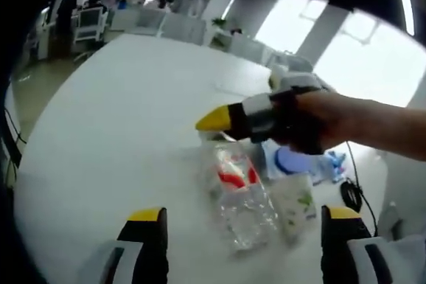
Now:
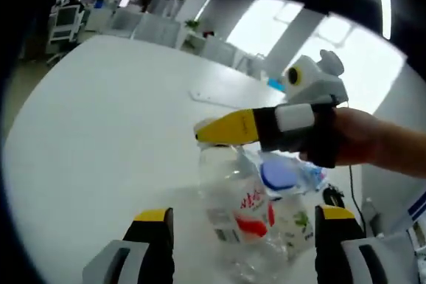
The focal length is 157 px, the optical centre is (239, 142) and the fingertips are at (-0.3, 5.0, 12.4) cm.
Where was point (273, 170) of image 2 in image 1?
[288, 156]
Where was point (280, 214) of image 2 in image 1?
[282, 191]
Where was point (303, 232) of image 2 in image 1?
[305, 212]
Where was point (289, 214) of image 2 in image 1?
[292, 191]
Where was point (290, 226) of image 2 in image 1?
[292, 203]
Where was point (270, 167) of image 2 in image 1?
[285, 153]
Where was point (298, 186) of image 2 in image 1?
[313, 174]
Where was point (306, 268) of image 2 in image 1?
[308, 254]
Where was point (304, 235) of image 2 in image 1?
[305, 215]
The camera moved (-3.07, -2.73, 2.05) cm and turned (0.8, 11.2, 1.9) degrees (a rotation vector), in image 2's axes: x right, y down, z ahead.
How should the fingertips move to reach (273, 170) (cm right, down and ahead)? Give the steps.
Match in image 1: (288, 156)
Lens distortion: too large to triangulate
Depth ≈ 31.8 cm
Right of the camera = (x − centre x) × depth ÷ focal length = (273 − 239) × 31.8 ÷ 157 = 6.9 cm
Down from the camera = (y − centre y) × depth ÷ focal length = (170 − 142) × 31.8 ÷ 157 = 5.7 cm
From the fingertips = (right, down, depth) − fingertips = (6.9, 5.7, 31.8) − (-0.3, 5.0, 12.4) = (7.2, 0.7, 19.4) cm
Between the fingers? no
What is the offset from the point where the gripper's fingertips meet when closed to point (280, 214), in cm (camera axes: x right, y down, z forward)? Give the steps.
Match in image 1: (282, 191)
Lens distortion: large, but it has little effect on this depth
Corrected for the turn = (282, 191) rotated by (-0.8, -11.2, -1.9) degrees = (252, 191)
Shift in x = 252 − 280 = -28 px
Pixels from centre = 252 − 239 = 13 px
Depth = (focal length × move right − pixels from centre × move ahead) ÷ shift = (157 × (-3.07) − 13 × 2.05) ÷ (-28) = (-481.99 − 26.65) ÷ (-28) = -508.64 ÷ (-28) = 18.2 cm
Right of the camera ≈ 5.2 cm
Down from the camera ≈ 9.2 cm
From the fingertips = (right, down, depth) − fingertips = (5.2, 9.2, 18.2) − (-0.3, 5.0, 12.4) = (5.5, 4.2, 5.8) cm
Between the fingers? no
